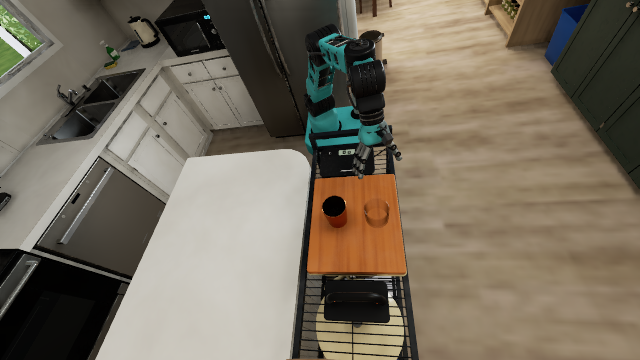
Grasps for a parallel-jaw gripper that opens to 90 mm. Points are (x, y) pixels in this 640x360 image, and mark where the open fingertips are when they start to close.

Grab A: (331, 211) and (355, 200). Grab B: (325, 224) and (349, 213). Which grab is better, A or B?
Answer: B

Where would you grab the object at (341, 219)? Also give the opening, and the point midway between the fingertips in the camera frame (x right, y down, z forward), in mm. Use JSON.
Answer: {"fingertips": [[323, 225], [351, 214]], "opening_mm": 88, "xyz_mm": [52, 116, 745]}

